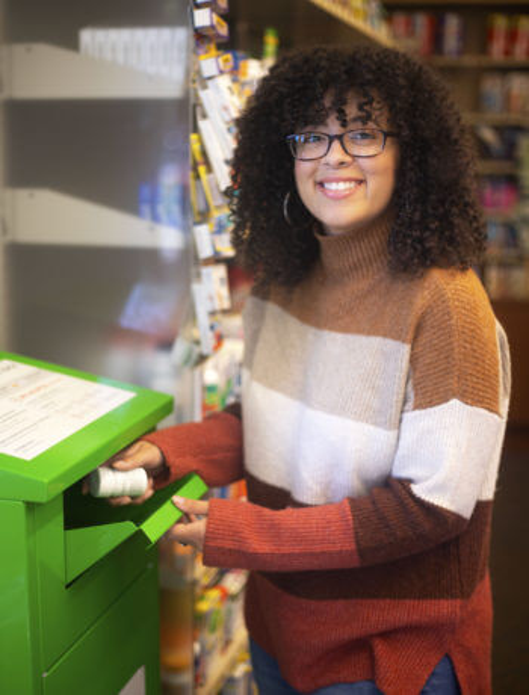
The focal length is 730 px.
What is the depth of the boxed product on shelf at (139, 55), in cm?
170.5
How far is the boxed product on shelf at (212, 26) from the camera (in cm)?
158.3
